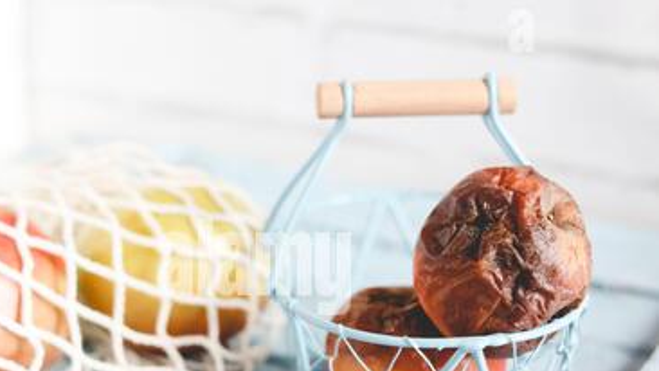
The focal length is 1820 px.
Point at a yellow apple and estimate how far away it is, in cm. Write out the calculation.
Pixel: (186, 262)
Endpoints: (80, 274), (252, 251)
Size in the image = sqrt((252 - 80)^2 + (274 - 251)^2) = 174 px
Real size ≈ 8.0 cm
Depth = focal length * real size / size in the image = 1820 * 8.0 / 174 = 83.7 cm
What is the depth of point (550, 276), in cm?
70.9
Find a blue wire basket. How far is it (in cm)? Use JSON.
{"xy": [461, 359], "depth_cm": 73.5}
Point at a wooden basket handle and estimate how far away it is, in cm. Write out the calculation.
Pixel: (415, 98)
Endpoints: (315, 99), (514, 96)
Size in the image = sqrt((514 - 315)^2 + (99 - 96)^2) = 199 px
Real size ≈ 8.3 cm
Depth = focal length * real size / size in the image = 1820 * 8.3 / 199 = 75.9 cm
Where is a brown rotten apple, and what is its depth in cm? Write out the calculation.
Pixel: (501, 254)
Endpoints: (424, 307), (577, 206)
Size in the image = sqrt((577 - 424)^2 + (307 - 206)^2) = 183 px
Real size ≈ 7.2 cm
Depth = focal length * real size / size in the image = 1820 * 7.2 / 183 = 71.6 cm
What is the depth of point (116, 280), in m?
0.80
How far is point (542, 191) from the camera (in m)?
0.71
